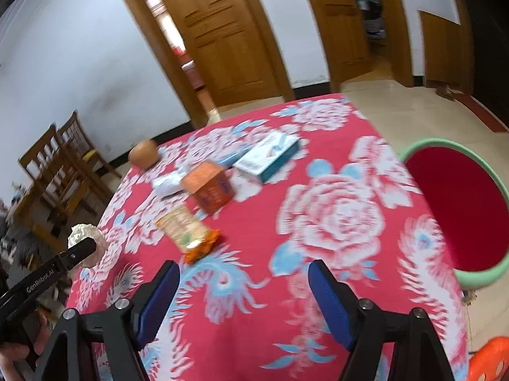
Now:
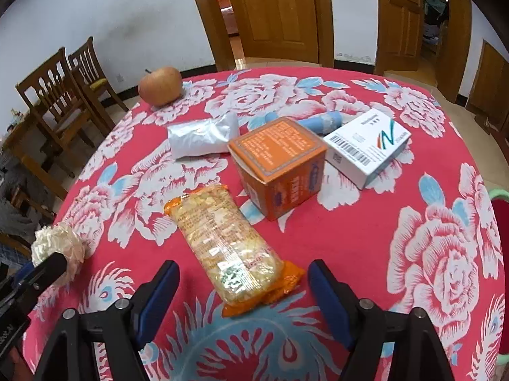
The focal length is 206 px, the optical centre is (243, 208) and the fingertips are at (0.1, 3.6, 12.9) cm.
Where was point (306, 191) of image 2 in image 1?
[224, 194]
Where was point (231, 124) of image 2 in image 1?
[186, 170]
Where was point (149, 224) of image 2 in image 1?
[149, 236]
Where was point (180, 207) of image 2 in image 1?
[163, 220]
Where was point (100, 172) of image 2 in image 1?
[113, 218]
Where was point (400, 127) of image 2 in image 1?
[292, 136]
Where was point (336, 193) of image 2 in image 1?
[246, 192]
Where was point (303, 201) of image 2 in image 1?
[227, 201]
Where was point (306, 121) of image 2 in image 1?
[229, 157]
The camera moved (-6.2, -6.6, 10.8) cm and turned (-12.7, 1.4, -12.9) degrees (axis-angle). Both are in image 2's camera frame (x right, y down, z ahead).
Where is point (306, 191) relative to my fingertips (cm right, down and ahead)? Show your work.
Same point in image 1: (224, 194)
Lens distortion: small
Without the rotation = (224, 194) rotated by (12.7, -1.4, 12.9) degrees = (227, 142)
Parallax in x = 227 - 306 = -79 px
Pixels from centre = 227 - 243 = -16 px
Depth = (focal length * move right - pixels from centre * move ahead) / parallax = (206 * (-6.2) - (-16) * 10.8) / (-79) = (-1277.2 - (-172.8)) / (-79) = -1104.4 / (-79) = 14.0 cm
Right of the camera ≈ 4.5 cm
Down from the camera ≈ -1.3 cm
Offset = (right, down, depth) - fingertips = (4.5, -1.3, 14.0) - (0.1, 3.6, 12.9) = (4.4, -4.9, 1.1) cm
Between the fingers? no
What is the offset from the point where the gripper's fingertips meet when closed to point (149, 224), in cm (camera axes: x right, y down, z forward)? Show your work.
Same point in image 1: (149, 236)
Lens distortion: small
Without the rotation = (149, 236) rotated by (12.7, -1.4, 12.9) degrees = (144, 168)
Parallax in y = 168 - 224 = -56 px
Pixels from centre = 168 - 208 = -40 px
Depth = (focal length * move down - pixels from centre * move ahead) / parallax = (206 * (-6.6) - (-40) * 10.8) / (-56) = (-1359.6 - (-432)) / (-56) = -927.6 / (-56) = 16.6 cm
Right of the camera ≈ -8.1 cm
Down from the camera ≈ 1.4 cm
Offset = (right, down, depth) - fingertips = (-8.1, 1.4, 16.6) - (0.1, 3.6, 12.9) = (-8.2, -2.2, 3.7) cm
Between the fingers? no
